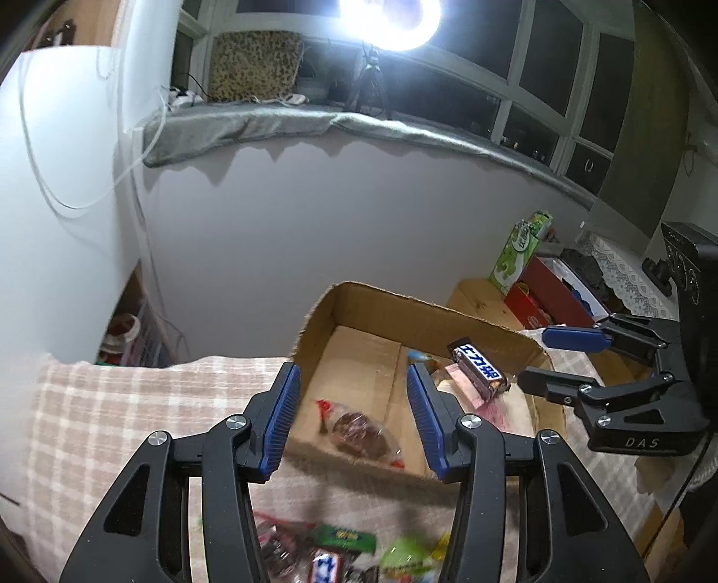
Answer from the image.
nearer of the cardboard box at (x=431, y=309) and the spot at (x=169, y=311):
The cardboard box at (x=431, y=309).
viewer distance to the spot at (x=480, y=286):
35.7 inches.
the spot at (x=176, y=224) compared to the spot at (x=418, y=316), nearer:
The spot at (x=418, y=316).
the spot at (x=385, y=378) depth from viewpoint:
10.8 inches.
the spot at (x=563, y=345) range from camera:
6.7 inches.
distance from camera to the spot at (x=461, y=276):
35.4 inches.
